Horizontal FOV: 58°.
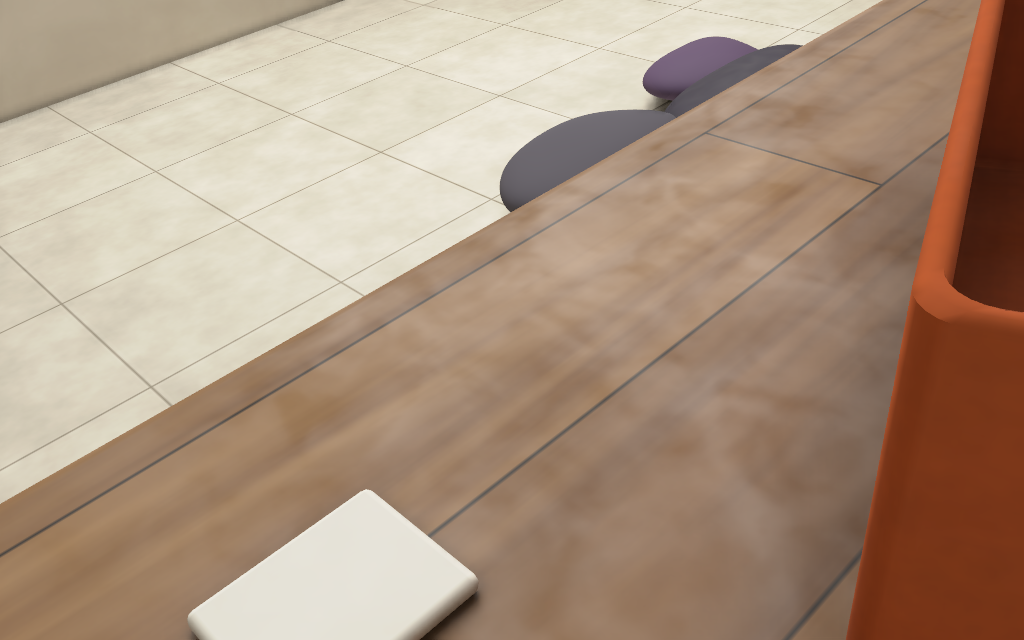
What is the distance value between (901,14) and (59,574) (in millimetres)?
517

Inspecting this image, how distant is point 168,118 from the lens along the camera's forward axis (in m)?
2.68

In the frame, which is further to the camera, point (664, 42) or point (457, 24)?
point (457, 24)

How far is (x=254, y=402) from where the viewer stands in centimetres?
31.1

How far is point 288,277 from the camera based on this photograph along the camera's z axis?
6.266 ft

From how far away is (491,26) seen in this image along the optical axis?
3045 mm

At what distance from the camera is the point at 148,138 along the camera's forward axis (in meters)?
2.58

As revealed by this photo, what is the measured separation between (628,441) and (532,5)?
311.0cm

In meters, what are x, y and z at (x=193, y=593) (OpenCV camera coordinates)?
(-0.086, 0.074, 0.248)

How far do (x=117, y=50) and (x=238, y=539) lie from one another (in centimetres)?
307.7

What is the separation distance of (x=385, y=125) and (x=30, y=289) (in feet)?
3.20

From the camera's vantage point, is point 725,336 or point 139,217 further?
point 139,217

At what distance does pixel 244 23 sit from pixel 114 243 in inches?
55.18

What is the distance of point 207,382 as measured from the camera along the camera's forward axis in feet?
5.42

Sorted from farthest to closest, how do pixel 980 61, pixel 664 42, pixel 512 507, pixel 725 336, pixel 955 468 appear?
pixel 664 42 > pixel 725 336 > pixel 512 507 > pixel 980 61 > pixel 955 468

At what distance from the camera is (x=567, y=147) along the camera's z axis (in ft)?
6.18

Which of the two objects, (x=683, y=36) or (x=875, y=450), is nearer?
(x=875, y=450)

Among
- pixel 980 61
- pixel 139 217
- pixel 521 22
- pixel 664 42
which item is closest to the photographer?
pixel 980 61

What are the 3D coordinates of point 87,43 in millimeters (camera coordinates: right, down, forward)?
(-1327, -864, 2875)

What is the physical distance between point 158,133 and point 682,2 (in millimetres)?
1707

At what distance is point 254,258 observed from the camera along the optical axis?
1986 mm

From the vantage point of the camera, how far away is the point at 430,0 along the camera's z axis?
3.34 meters

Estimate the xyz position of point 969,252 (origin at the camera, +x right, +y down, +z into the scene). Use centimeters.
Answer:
(16.4, -2.4, 33.1)
